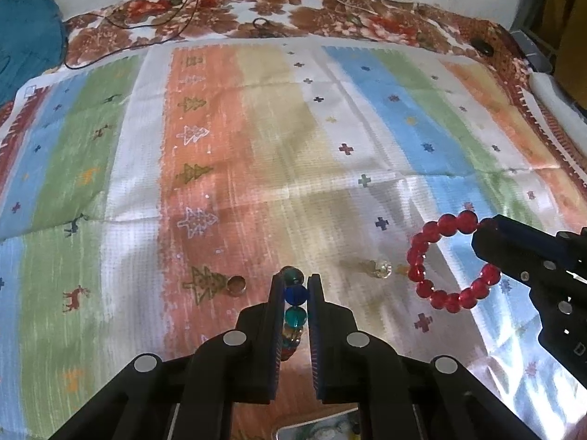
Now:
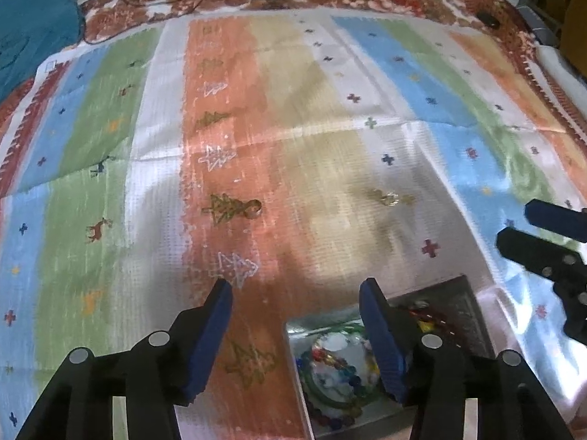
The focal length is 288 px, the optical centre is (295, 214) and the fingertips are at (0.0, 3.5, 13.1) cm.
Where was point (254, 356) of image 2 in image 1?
out of view
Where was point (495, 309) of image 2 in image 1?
[486, 378]
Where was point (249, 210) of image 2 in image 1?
[233, 287]
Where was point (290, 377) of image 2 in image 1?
out of view
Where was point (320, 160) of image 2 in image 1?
[309, 227]
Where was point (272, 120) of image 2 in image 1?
[258, 176]
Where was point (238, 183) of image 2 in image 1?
[220, 255]
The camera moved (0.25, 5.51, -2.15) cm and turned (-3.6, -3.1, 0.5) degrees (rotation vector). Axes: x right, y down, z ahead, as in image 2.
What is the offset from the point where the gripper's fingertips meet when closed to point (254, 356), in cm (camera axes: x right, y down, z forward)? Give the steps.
In image 1: out of view, so can't triangulate
Estimated depth ~ 20.5 cm
Right of the camera ~ -3.2 cm
Down from the camera ~ 11.2 cm
From the fingertips = (right, down, depth) - fingertips = (-3.2, 11.2, 20.5) - (0.0, 3.5, 13.1) = (-3.2, 7.7, 7.4) cm
Between the fingers? no
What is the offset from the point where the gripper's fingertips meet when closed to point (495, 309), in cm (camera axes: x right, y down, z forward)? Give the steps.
In image 1: (486, 378)
Lens distortion: too large to triangulate
Estimated depth ~ 22.0 cm
Right of the camera ~ 19.7 cm
Down from the camera ~ 9.3 cm
From the fingertips = (right, down, depth) - fingertips = (19.7, 9.3, 22.0) - (0.0, 3.5, 13.1) = (19.7, 5.8, 8.9) cm
Between the fingers? no
